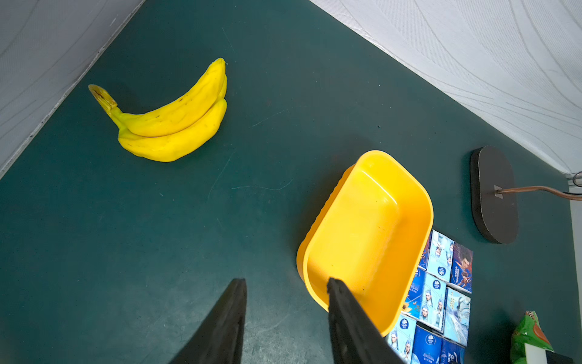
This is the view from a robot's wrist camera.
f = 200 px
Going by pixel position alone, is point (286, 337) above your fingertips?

no

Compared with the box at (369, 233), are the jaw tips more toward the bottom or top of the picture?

bottom

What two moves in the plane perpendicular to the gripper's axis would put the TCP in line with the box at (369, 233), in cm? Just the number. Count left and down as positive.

[-14, 16]

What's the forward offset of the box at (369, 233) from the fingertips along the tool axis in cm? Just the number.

22

